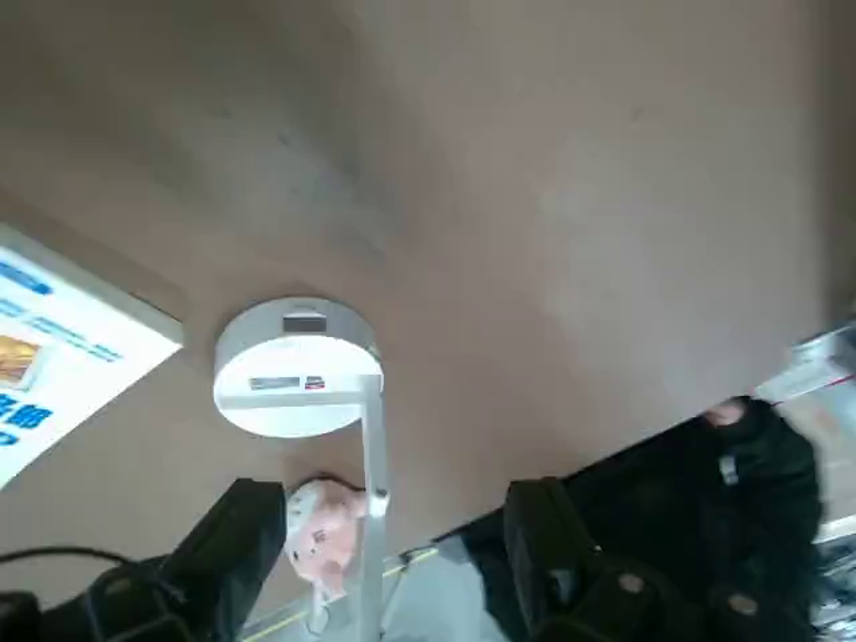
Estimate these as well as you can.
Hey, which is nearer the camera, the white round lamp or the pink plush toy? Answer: the white round lamp
